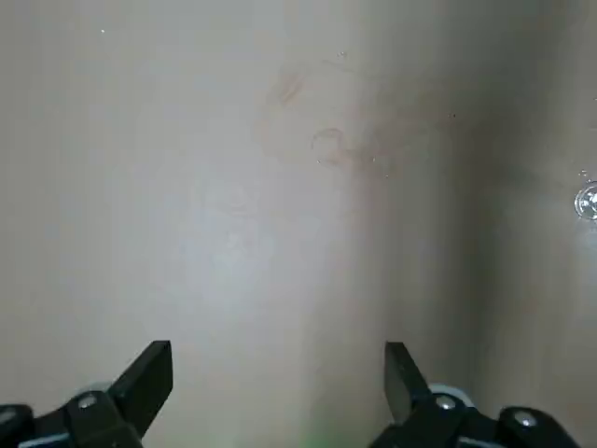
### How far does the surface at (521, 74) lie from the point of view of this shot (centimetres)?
53.3 centimeters

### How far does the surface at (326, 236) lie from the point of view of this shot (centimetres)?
59.0 centimeters

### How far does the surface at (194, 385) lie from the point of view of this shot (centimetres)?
65.2 centimeters

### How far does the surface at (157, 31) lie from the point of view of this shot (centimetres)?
53.2 centimeters

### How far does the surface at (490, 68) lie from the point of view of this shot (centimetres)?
53.2 centimeters

